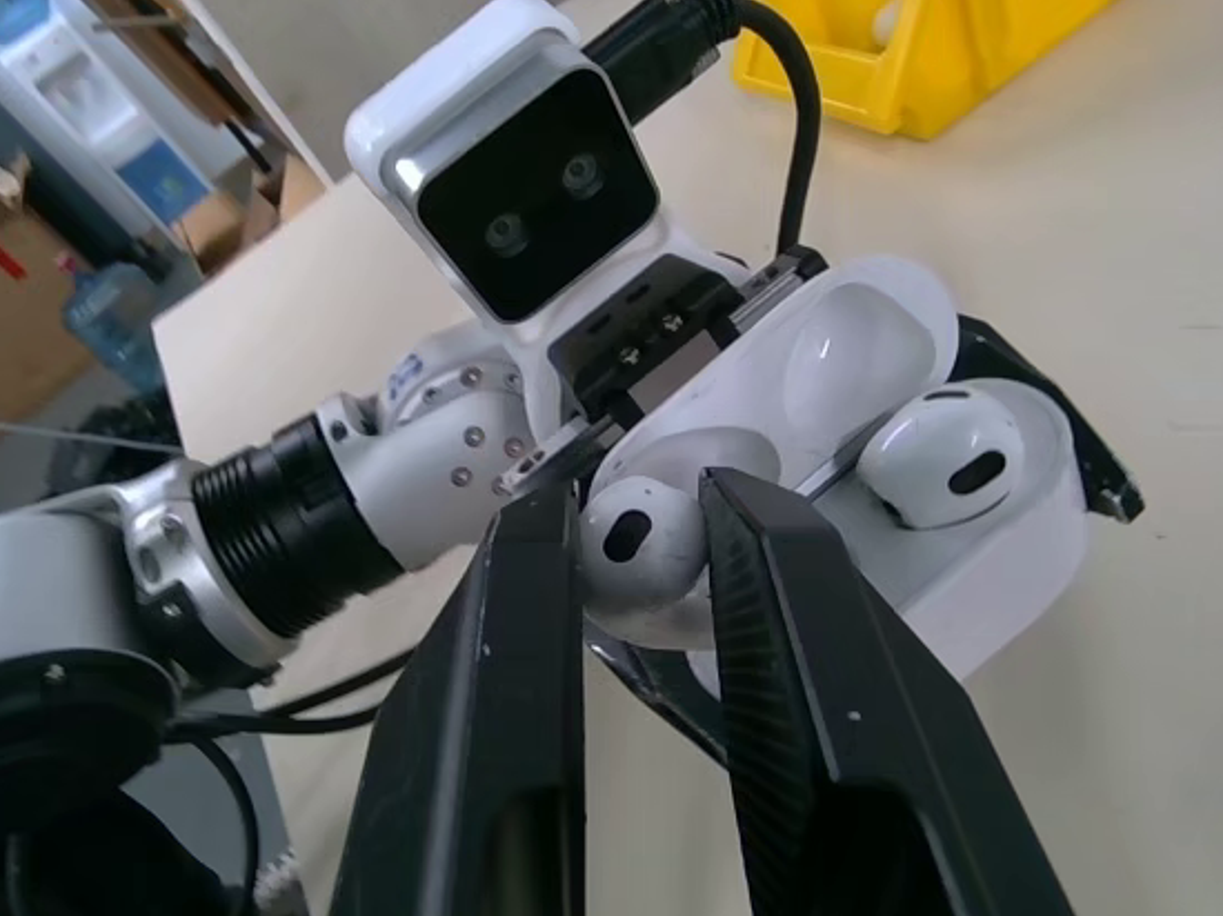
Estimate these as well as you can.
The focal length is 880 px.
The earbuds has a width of 1.9 cm.
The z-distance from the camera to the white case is 11.2 cm.
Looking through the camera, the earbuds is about 11.0 cm away.
